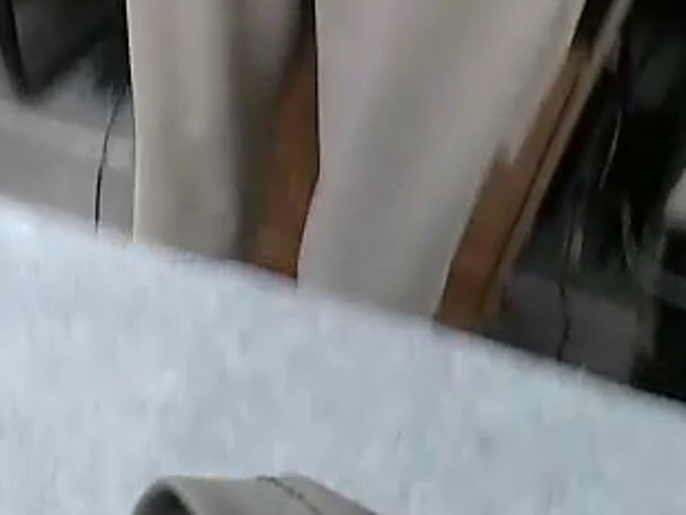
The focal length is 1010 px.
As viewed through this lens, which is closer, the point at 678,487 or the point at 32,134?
the point at 678,487

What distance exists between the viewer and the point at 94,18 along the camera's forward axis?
2.078 metres

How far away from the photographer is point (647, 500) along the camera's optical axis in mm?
521

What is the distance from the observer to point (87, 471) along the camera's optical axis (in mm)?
490

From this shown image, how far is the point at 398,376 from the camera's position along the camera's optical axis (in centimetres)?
56.7

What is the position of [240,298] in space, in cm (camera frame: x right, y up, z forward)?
(-6.1, -2.4, 59.7)

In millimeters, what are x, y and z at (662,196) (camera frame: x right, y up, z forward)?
(501, 94, 1604)

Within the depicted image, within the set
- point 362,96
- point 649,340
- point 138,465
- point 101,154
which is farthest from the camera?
point 101,154

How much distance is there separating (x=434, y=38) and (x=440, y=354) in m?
0.330

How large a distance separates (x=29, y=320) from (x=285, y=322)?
0.469 feet

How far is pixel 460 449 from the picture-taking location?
1.746ft

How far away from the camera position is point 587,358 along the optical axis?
1.456m

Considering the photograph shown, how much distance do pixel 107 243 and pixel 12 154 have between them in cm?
119.0

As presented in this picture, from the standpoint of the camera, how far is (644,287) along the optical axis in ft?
5.056

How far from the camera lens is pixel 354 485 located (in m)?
0.504

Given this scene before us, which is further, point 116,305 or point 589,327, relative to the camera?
point 589,327

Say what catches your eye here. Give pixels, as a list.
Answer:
- beige curtain [349,34]

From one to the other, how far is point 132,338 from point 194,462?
94 millimetres
